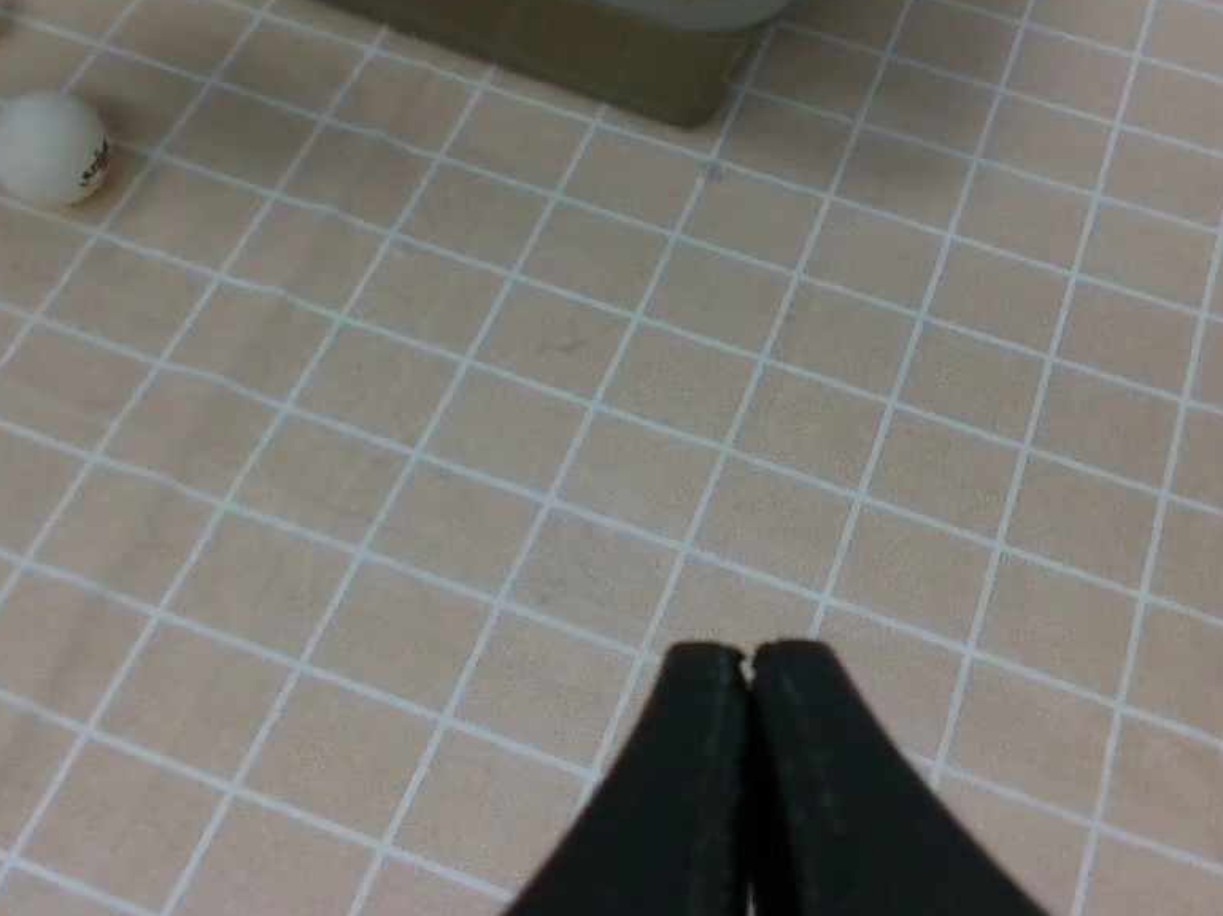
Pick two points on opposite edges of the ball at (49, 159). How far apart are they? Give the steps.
True size ≈ 4.0 cm
Endpoints: (49, 92), (49, 208)
Size in the image = 208 − 92 = 116 px
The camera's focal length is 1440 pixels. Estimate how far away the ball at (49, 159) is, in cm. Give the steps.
Distance from the camera = focal length × true size / size in the image = 1440 × 4.0 / 116 = 49.7 cm
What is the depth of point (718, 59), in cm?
51.3
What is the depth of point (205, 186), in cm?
53.4
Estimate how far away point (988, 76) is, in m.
0.587
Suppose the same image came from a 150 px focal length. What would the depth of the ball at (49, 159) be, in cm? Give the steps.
Distance from the camera = focal length × true size / size in the image = 150 × 4.0 / 116 = 5.2 cm
